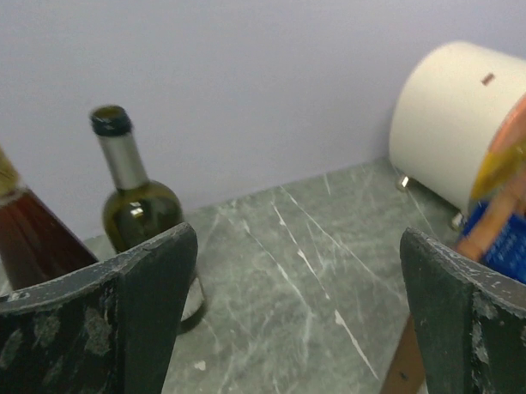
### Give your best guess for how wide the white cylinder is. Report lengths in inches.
7.1 inches

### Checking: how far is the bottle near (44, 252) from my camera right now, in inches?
11.4 inches

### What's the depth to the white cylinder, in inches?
19.6 inches

